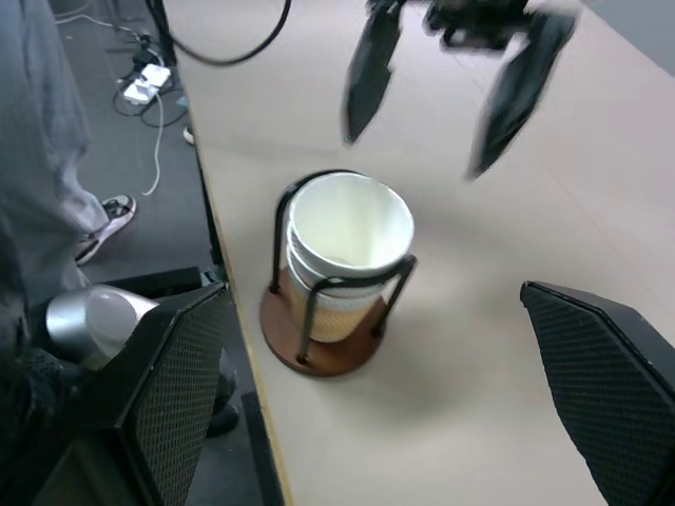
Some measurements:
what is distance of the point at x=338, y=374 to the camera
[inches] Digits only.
12.7
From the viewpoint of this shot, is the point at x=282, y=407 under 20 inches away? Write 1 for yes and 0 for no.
1
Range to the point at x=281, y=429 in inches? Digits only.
11.8
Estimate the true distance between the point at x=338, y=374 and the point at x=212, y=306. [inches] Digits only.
9.8
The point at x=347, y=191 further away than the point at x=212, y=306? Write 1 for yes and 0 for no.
1
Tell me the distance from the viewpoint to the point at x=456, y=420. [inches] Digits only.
12.6
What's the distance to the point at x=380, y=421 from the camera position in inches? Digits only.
12.3
